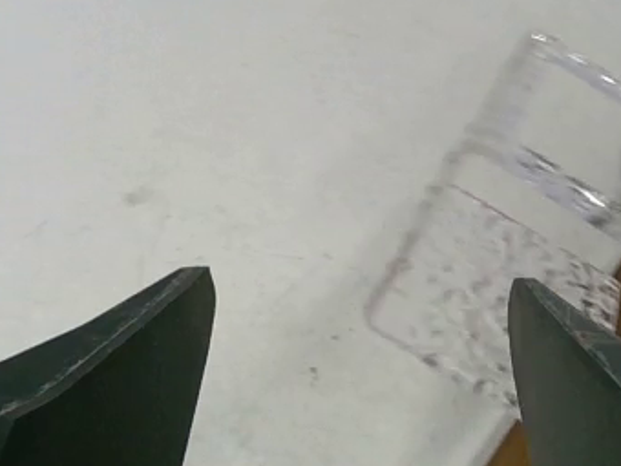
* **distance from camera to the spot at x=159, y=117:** 53.2 cm.
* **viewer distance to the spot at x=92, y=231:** 47.8 cm.
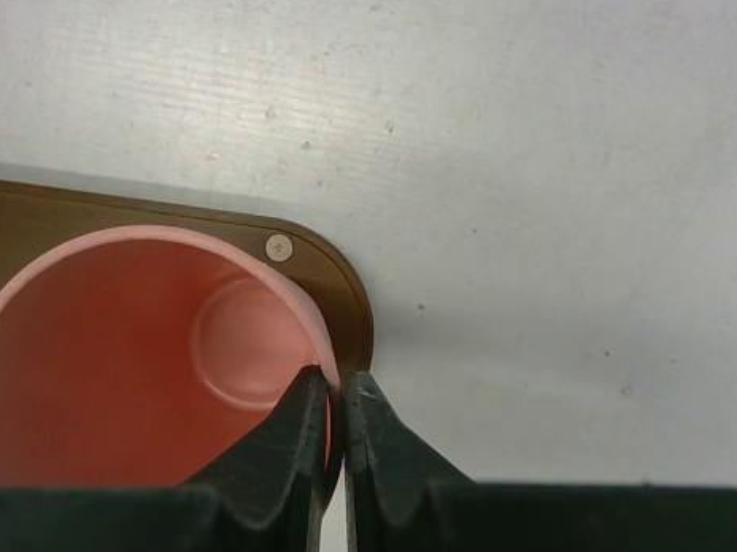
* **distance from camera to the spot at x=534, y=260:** 28.3 cm.
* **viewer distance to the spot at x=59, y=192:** 26.3 cm.
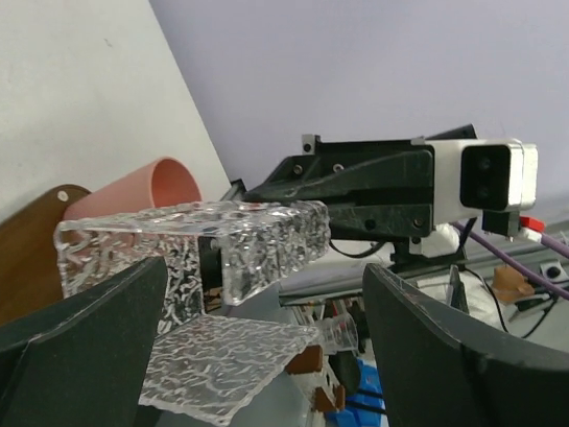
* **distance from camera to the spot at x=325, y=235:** 23.5 cm.
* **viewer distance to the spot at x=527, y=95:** 72.0 cm.
